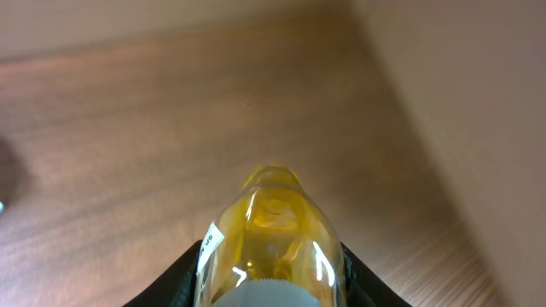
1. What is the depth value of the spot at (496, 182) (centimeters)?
47.8 cm
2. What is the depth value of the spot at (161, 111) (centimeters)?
41.1 cm
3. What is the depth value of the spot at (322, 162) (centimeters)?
47.1 cm
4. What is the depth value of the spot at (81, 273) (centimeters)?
33.0 cm
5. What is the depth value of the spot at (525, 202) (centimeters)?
45.2 cm
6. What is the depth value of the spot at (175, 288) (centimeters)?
6.2 cm
